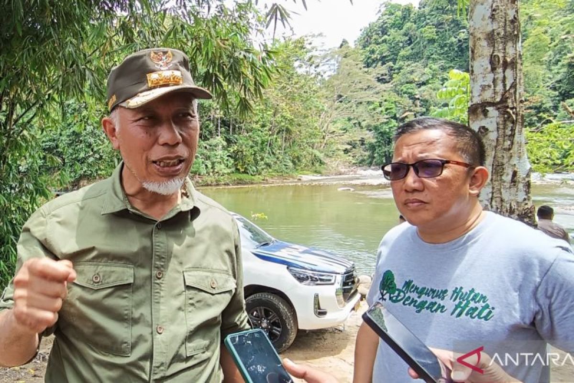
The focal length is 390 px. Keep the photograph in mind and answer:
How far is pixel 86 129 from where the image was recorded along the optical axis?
1859 cm

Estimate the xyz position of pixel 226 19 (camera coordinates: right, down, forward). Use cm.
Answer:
(-63, -180, 406)

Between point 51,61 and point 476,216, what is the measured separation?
11.3 ft

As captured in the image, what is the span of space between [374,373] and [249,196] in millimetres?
20843

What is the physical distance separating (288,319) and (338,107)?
123ft

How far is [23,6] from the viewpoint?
9.33 feet

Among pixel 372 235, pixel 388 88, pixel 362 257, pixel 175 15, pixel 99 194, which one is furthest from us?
pixel 388 88

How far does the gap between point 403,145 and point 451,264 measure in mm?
459

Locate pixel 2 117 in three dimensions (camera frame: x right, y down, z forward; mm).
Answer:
(-3008, -787, 4090)

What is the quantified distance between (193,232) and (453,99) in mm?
7284

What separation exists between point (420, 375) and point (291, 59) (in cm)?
3140

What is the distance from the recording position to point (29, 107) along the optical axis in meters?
4.04

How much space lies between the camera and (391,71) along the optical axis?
5388cm

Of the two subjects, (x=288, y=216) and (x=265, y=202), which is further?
(x=265, y=202)

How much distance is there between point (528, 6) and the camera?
20953 millimetres

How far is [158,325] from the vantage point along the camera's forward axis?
1309 millimetres

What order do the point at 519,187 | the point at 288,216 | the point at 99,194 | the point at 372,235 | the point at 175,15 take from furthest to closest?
the point at 288,216
the point at 372,235
the point at 175,15
the point at 519,187
the point at 99,194

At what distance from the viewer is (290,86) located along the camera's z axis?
2902 cm

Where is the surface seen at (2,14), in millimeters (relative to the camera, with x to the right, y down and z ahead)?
(-2080, -1296, 2828)

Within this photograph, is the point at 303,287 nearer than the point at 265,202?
Yes

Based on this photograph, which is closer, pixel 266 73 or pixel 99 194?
pixel 99 194

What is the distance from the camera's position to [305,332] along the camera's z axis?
489cm

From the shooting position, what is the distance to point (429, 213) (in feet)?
4.44
